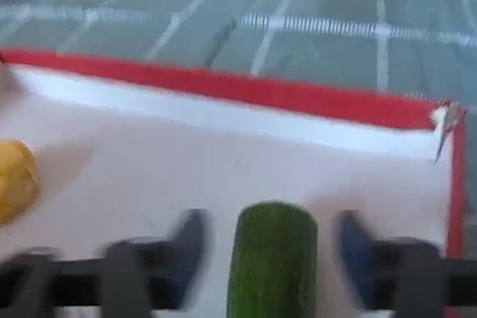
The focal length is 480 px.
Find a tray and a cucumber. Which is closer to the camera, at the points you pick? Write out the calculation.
Tray: at (132, 144), depth ≈ 26.4 cm
Cucumber: at (271, 297), depth ≈ 15.3 cm
Depths: 15.3 < 26.4
Answer: cucumber
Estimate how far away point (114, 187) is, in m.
0.24
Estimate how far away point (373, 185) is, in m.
0.23
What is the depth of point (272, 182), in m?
0.24
